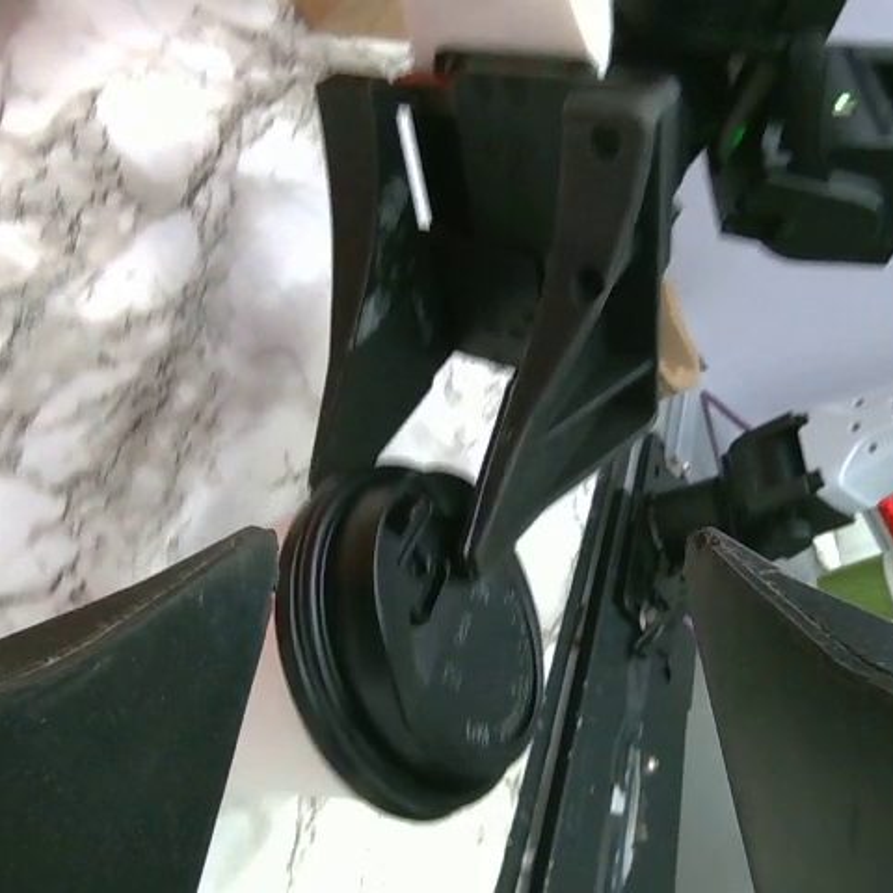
**Question:** If you want to line up with the black lid, is it a left or a right move?
**Answer:** left

